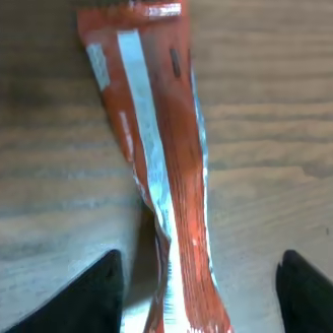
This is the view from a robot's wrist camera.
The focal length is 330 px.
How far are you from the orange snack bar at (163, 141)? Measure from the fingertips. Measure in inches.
2.6 in
